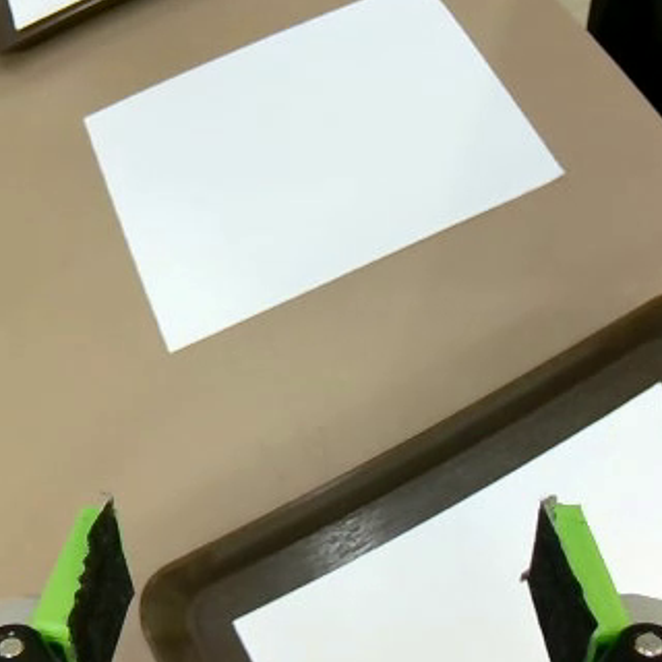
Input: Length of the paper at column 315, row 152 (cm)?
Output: 29.5 centimetres
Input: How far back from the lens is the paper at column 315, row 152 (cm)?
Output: 52.2 centimetres
